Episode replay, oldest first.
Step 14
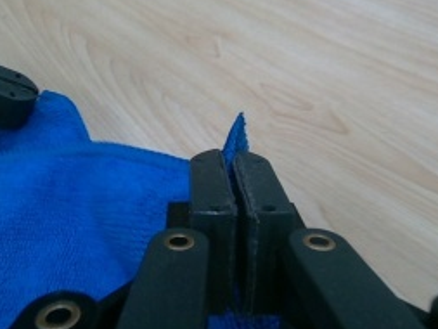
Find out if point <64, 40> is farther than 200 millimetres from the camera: Yes.
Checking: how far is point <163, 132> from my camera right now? 221 millimetres.
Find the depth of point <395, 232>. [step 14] 184 millimetres.
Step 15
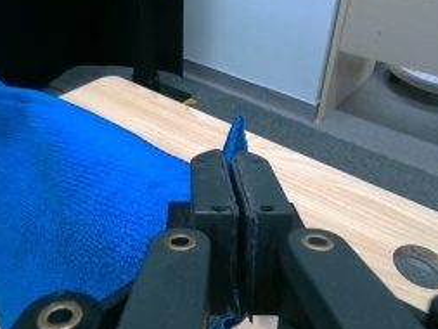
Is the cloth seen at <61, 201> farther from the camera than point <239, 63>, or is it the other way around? Point <239, 63>.
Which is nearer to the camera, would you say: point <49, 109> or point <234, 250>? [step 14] Point <234, 250>.
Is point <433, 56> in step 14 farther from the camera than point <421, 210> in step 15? No.
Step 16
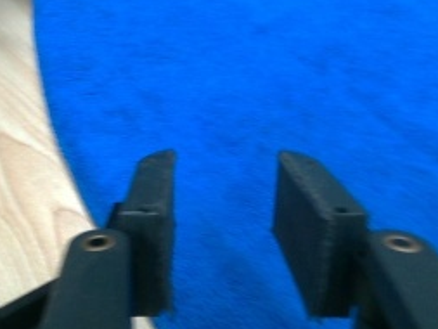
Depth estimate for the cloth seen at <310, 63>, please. 213 millimetres.
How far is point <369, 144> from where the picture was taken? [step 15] 1523 millimetres.
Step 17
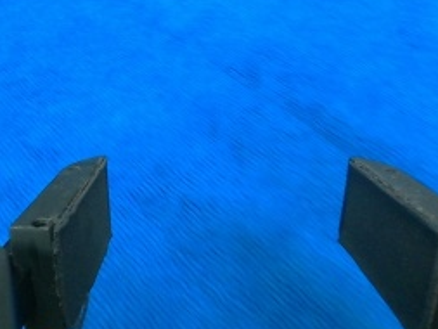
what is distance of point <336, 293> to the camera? 126 millimetres.
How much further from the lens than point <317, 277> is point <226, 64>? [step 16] 131 millimetres.
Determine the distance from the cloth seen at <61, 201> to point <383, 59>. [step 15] 1463 millimetres.
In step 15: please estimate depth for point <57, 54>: 1639 millimetres.
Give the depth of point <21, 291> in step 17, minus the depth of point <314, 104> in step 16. -131 millimetres.
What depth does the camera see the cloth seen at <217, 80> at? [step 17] 171 millimetres.
